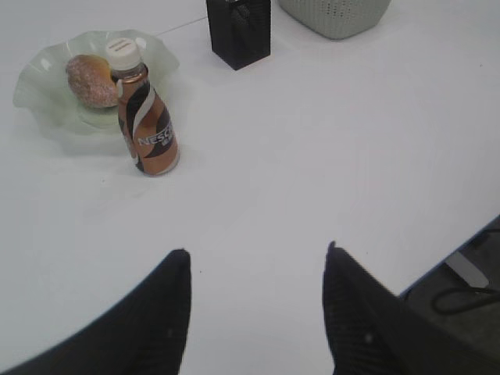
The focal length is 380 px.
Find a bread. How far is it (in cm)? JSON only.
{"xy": [89, 72], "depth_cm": 52.0}
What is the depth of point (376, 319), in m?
0.08
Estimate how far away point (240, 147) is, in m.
0.51
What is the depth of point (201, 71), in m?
0.61
